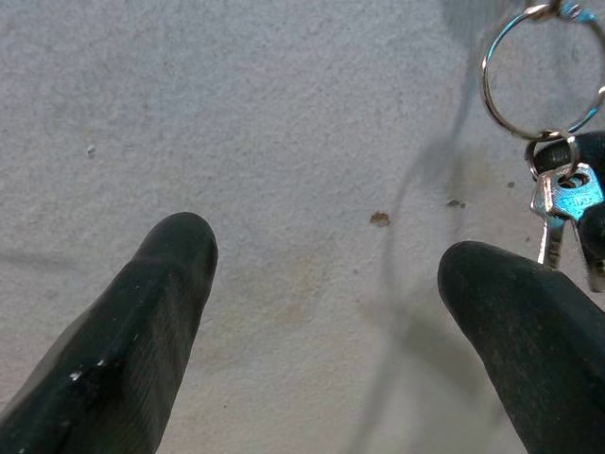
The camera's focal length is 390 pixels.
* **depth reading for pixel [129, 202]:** 13.5 centimeters.
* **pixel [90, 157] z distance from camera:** 12.6 centimeters.
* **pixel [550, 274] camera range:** 7.3 centimeters.
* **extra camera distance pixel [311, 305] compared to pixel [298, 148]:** 3.4 centimeters.
